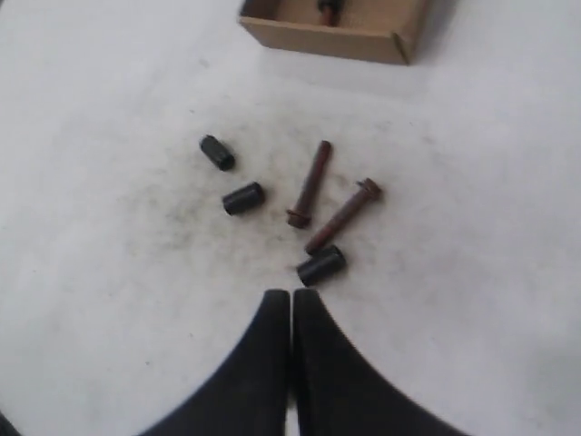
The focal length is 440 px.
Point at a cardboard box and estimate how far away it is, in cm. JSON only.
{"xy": [372, 34], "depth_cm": 33.2}
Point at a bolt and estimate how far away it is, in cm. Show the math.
Location: (369, 191)
Endpoints: (307, 244), (375, 183)
Size in pixels = sqrt((375 - 307)^2 + (244 - 183)^2) = 91 px
Actual size ≈ 7.3 cm
Distance = focal length * actual size / size in pixels = 440 * 7.3 / 91 = 35.3 cm
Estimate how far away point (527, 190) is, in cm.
29.4
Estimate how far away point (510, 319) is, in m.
0.28
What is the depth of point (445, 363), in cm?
28.4
